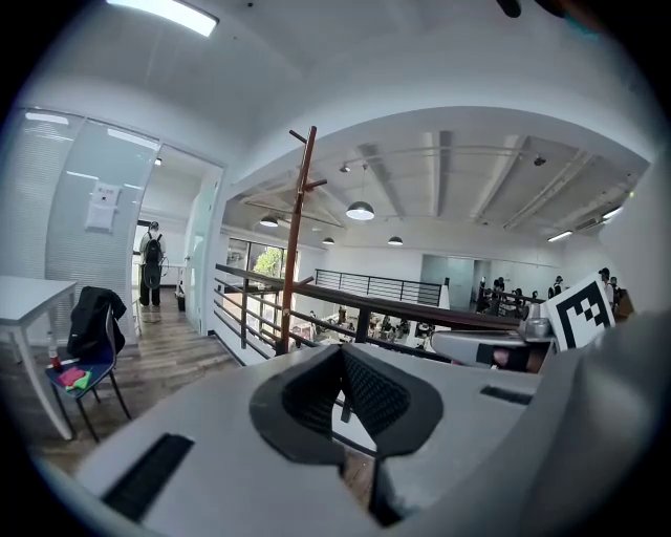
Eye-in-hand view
[request] Find a stand and give the pixel.
[reply] (x=293, y=241)
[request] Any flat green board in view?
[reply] no
[request] Please report the distance between the lens and the spot at pixel (x=474, y=302).
[reply] 15.5 ft from the camera.
